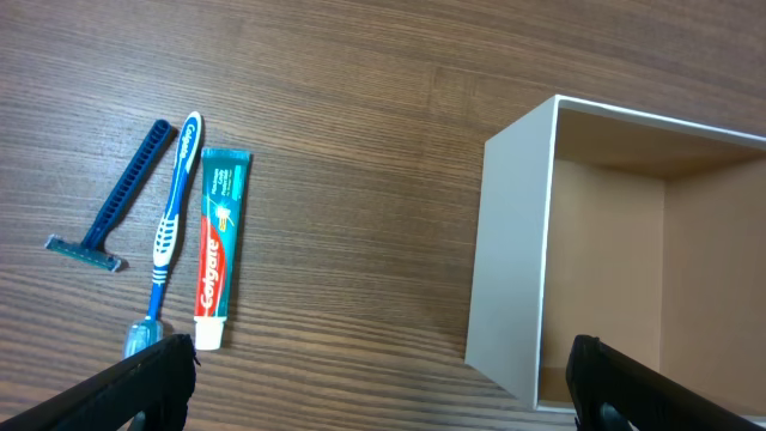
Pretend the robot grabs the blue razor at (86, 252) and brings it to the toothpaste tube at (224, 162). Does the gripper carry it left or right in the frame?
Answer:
Right.
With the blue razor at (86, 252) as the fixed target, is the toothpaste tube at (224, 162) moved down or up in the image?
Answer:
Down.
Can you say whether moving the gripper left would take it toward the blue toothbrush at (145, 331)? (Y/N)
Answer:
Y.
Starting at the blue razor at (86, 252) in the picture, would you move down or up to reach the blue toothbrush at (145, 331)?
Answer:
Down.
